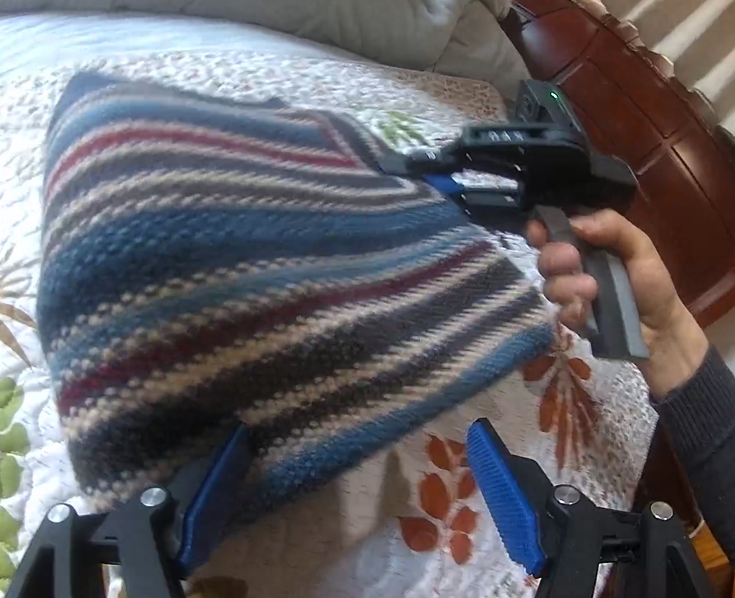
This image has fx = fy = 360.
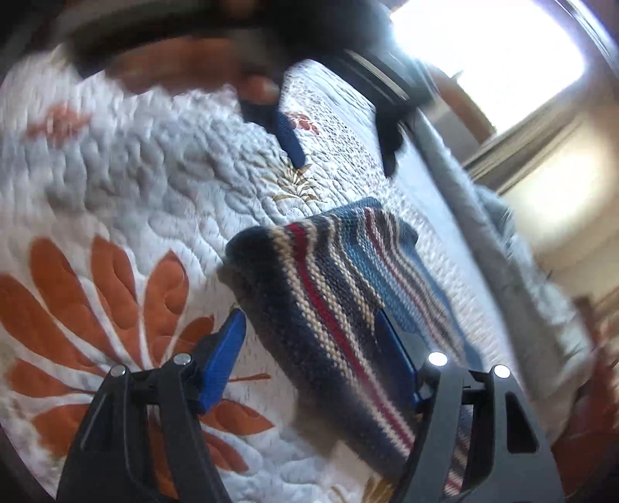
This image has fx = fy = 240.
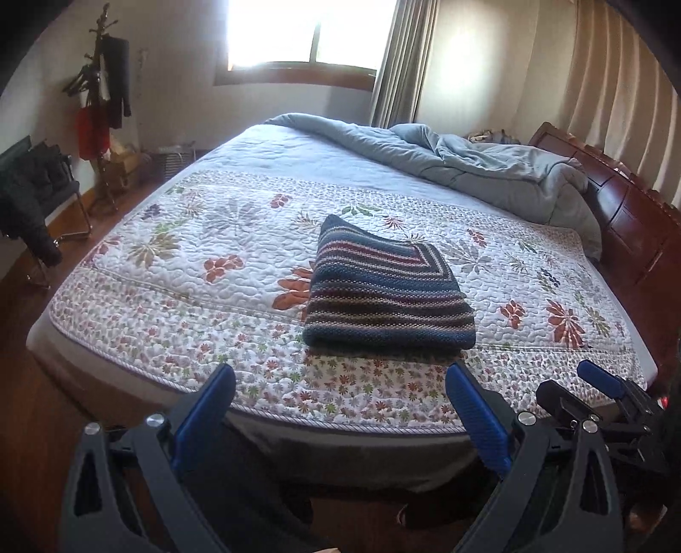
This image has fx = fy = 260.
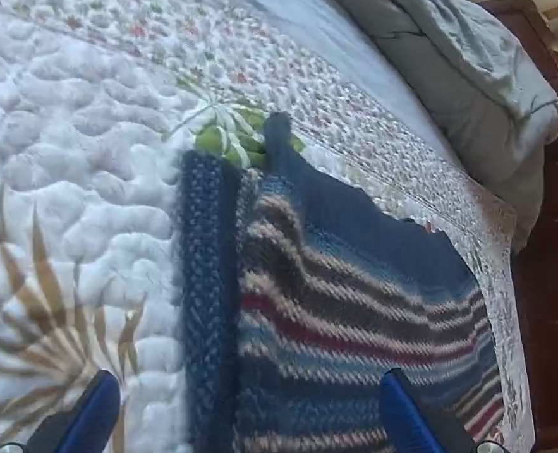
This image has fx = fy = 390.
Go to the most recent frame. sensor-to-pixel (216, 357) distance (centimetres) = 15.7
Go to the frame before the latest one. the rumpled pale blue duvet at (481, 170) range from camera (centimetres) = 93.6
